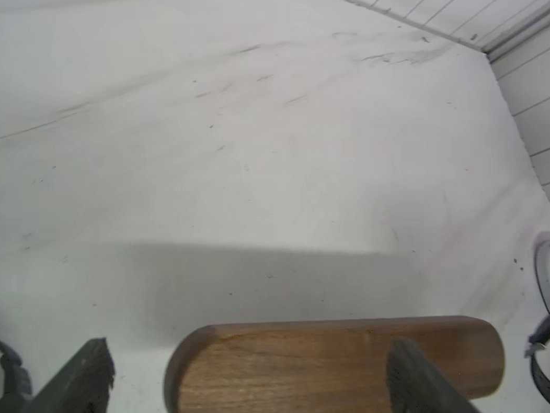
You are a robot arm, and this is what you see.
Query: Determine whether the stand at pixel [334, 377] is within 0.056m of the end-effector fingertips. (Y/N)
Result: N
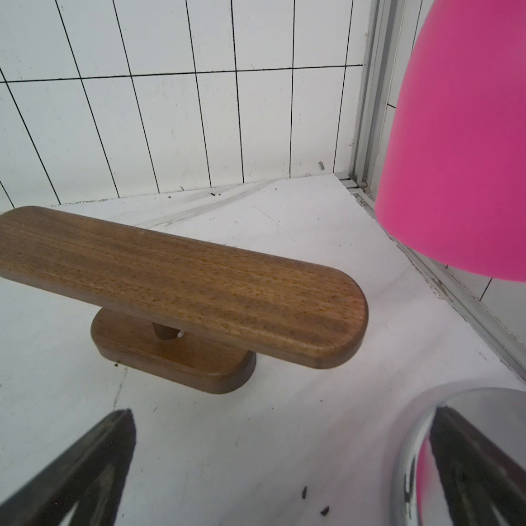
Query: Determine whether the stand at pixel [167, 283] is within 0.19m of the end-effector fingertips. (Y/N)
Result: Y
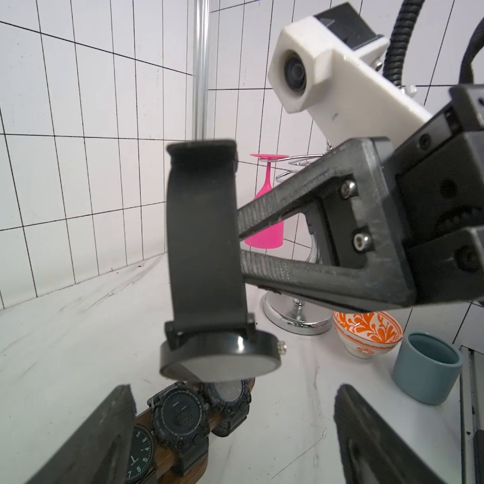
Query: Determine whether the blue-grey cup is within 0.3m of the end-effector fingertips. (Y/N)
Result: N
